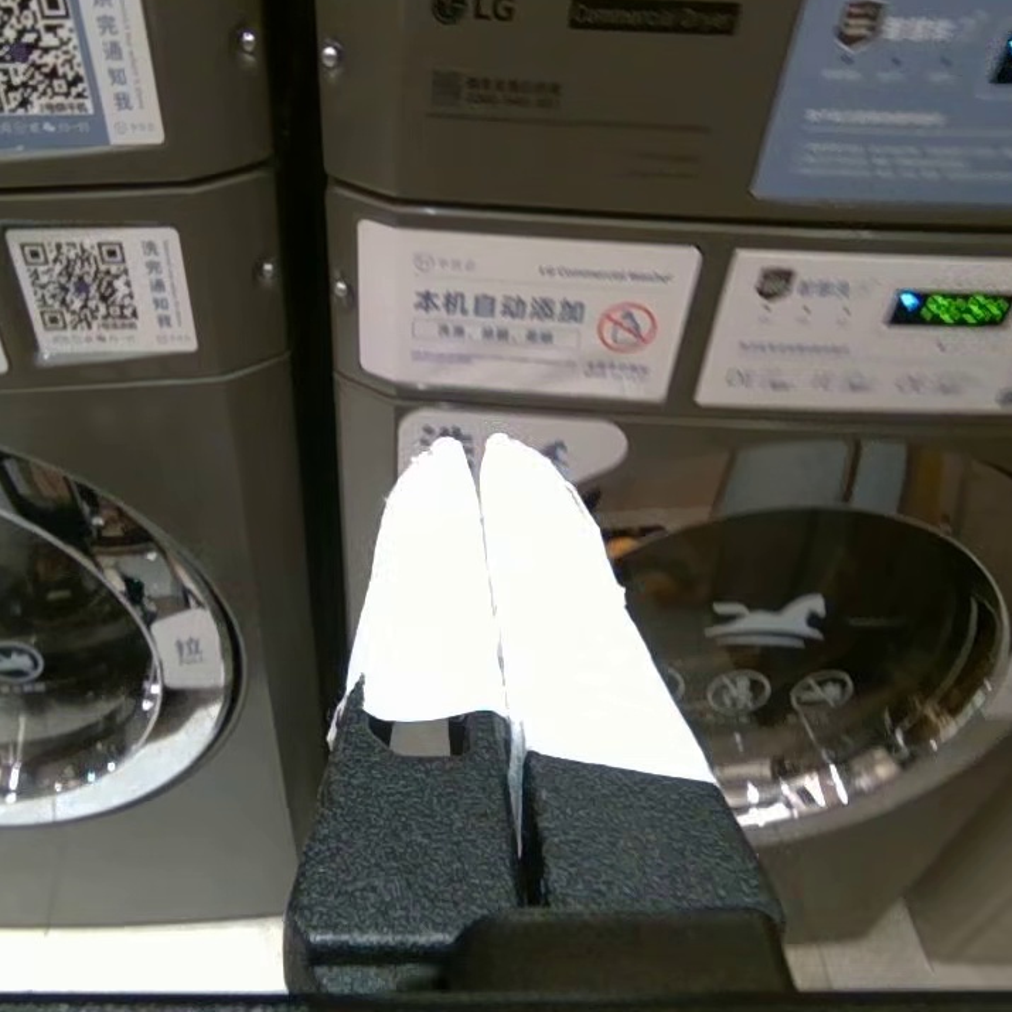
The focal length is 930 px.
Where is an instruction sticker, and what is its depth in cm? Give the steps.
Position in the image: (544, 316)
Edge pixels: (360, 300), (684, 325)
Apparent size = √((684 - 360)² + (325 - 300)²) = 325 px
Actual size ≈ 19.4 cm
Depth = focal length · actual size / apparent size = 930 · 19.4 / 325 = 55.5 cm
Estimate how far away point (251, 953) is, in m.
1.19
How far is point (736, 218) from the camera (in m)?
0.50
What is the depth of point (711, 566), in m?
0.72
